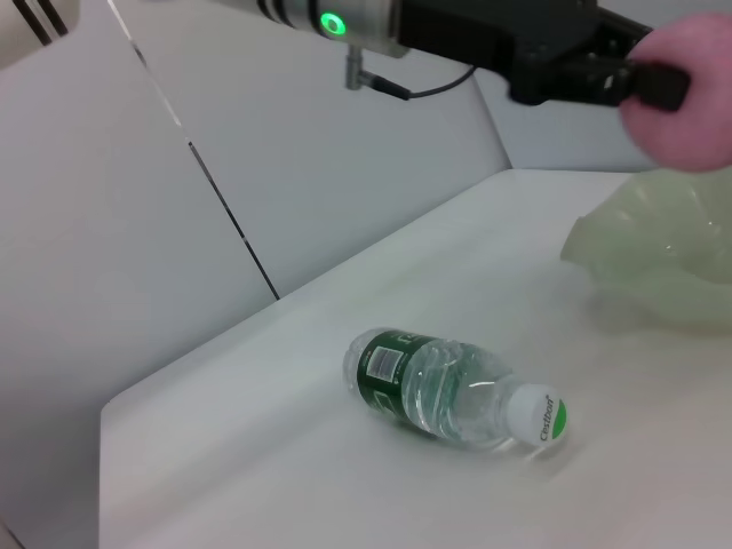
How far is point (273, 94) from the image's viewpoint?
84.0 cm

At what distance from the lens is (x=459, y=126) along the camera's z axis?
0.920 metres

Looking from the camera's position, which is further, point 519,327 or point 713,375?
point 519,327

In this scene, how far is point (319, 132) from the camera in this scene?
0.867m

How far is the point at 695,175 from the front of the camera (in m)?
0.526

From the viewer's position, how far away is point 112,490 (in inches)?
23.54

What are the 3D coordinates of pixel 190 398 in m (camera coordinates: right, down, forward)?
(-0.186, 0.124, 0.706)

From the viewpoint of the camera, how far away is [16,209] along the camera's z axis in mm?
765

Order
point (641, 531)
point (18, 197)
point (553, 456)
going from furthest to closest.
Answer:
point (18, 197) → point (553, 456) → point (641, 531)

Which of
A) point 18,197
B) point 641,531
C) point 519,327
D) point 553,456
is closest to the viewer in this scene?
point 641,531

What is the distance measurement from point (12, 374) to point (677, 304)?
27.57 inches

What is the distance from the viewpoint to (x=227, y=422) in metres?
0.617

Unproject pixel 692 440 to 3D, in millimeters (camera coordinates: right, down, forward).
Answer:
(161, 83, 354)

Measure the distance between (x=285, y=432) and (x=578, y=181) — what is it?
1.444 feet

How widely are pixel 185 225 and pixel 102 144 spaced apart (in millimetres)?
128

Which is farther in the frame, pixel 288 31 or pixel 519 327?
pixel 288 31

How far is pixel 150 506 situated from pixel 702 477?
0.400 metres

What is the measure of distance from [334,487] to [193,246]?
1.536 feet

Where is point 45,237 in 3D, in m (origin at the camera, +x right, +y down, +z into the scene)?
(-0.366, -0.043, 0.780)

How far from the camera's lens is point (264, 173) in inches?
33.74

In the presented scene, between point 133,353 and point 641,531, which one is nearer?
point 641,531

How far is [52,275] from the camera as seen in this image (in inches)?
31.05

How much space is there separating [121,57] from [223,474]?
49.0 centimetres
